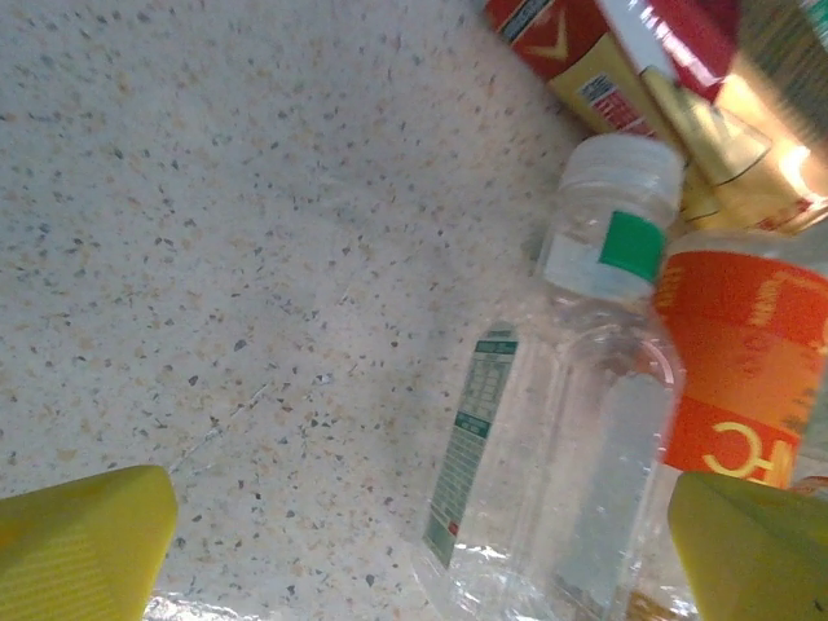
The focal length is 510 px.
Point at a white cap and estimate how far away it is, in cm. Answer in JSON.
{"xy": [622, 161], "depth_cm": 16.6}
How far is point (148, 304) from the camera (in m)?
0.164
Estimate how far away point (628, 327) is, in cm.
16.0
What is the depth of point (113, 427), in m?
0.160
